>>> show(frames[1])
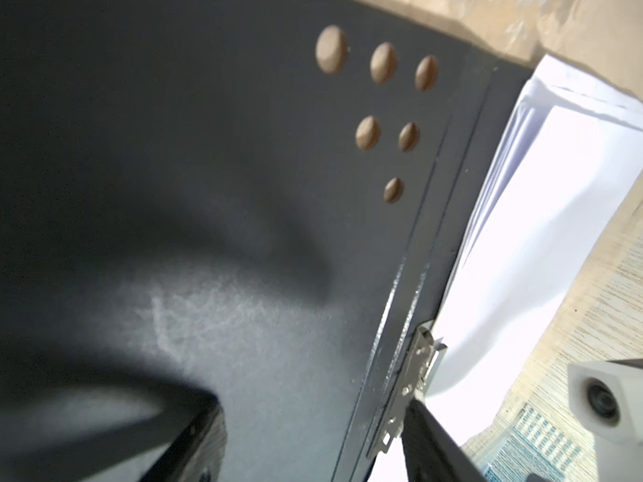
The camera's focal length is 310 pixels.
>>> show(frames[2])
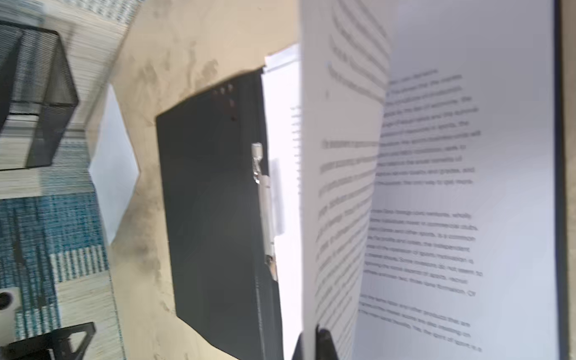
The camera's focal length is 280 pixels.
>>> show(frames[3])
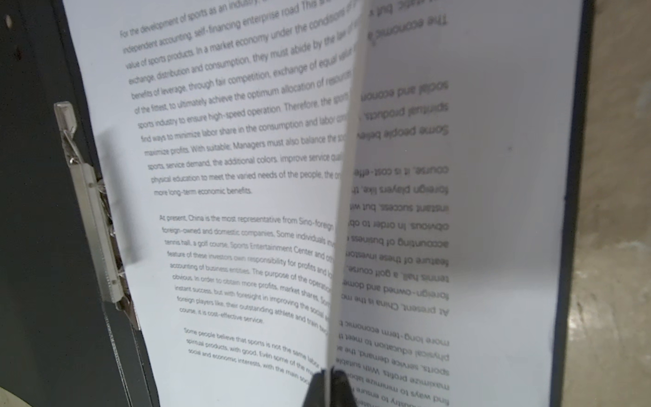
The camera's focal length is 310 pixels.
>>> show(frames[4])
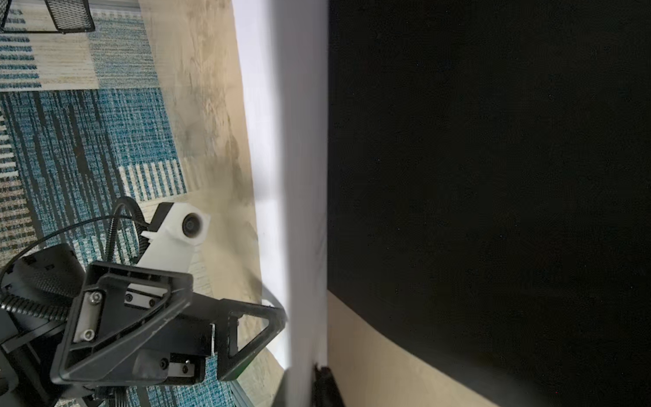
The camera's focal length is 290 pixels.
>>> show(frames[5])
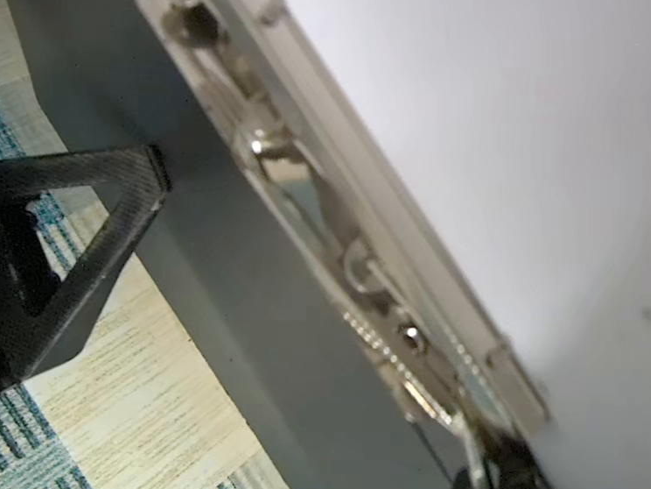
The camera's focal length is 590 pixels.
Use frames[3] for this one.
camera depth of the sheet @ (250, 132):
140mm.
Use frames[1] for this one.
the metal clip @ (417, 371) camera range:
149mm.
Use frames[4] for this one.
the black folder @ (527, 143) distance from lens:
72mm.
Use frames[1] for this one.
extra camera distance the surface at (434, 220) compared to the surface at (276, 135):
41mm.
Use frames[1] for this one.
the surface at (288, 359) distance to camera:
102mm.
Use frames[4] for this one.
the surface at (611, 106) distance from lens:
60mm.
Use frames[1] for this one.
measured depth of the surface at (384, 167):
87mm.
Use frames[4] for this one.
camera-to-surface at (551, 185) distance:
70mm.
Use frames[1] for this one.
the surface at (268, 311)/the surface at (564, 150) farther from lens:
The surface at (564, 150).
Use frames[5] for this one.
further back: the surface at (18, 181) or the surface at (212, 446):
The surface at (212, 446).
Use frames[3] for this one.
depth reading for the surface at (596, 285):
103mm.
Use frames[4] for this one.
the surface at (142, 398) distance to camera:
516mm.
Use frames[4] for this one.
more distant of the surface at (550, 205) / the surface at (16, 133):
The surface at (16, 133).
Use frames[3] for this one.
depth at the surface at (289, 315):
155mm.
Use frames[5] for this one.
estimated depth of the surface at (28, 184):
217mm.
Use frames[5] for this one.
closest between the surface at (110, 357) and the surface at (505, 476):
The surface at (505, 476).
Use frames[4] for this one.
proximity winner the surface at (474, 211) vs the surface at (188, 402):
The surface at (474, 211).
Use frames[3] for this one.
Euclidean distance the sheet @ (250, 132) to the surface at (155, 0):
71mm.
